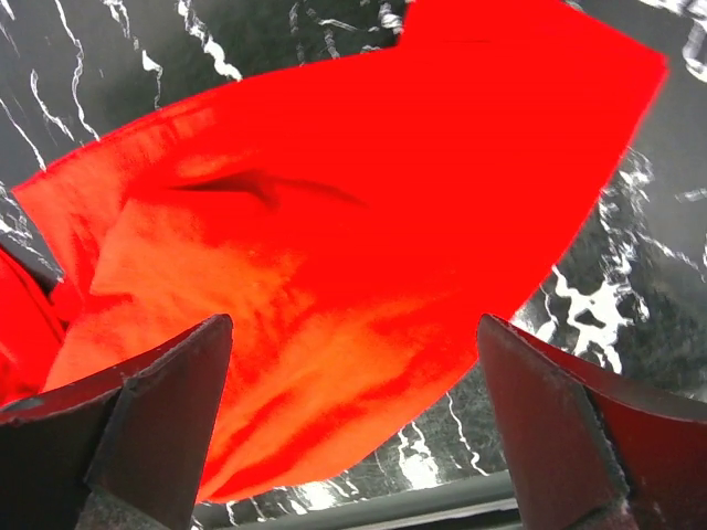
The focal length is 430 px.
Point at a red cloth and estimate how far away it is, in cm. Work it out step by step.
Location: (351, 204)
Endpoints: (47, 377), (634, 127)
Size in the image = √((634 − 47)² + (377 − 127)²) = 638 px
Real size ≈ 34.8 cm
Depth = focal length × real size ÷ size in the image = 430 × 34.8 ÷ 638 = 23.5 cm
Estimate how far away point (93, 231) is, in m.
0.275
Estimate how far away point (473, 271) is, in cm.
24.0
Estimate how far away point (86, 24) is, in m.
0.237
